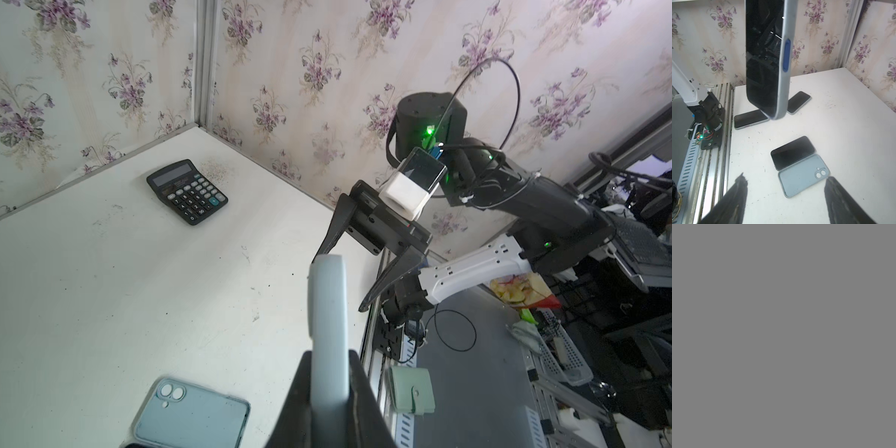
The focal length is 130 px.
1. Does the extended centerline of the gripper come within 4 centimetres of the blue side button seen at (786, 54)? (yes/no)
no
